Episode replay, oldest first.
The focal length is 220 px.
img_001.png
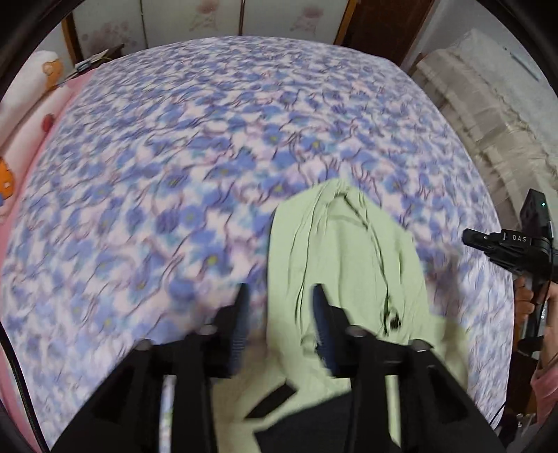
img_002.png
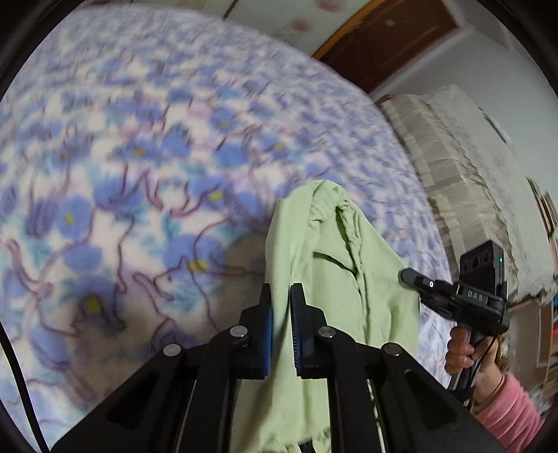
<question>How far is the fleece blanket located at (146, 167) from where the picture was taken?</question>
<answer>16.5 centimetres</answer>
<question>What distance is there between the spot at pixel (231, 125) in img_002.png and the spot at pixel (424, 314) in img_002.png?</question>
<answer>47.4 centimetres</answer>
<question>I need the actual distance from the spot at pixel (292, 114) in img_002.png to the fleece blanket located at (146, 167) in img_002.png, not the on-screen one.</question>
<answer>28.5 centimetres</answer>
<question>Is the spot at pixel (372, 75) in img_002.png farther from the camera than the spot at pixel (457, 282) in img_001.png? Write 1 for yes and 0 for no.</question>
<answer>1</answer>
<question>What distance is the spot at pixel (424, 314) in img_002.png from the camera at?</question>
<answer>33.9 centimetres</answer>
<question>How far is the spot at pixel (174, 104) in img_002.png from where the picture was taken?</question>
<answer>21.3 centimetres</answer>
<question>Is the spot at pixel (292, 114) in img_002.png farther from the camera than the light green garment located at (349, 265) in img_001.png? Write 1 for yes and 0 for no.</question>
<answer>1</answer>
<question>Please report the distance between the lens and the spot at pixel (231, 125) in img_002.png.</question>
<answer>24.8 centimetres</answer>
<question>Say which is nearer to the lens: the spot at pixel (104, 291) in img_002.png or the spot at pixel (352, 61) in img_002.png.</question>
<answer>The spot at pixel (104, 291) in img_002.png</answer>
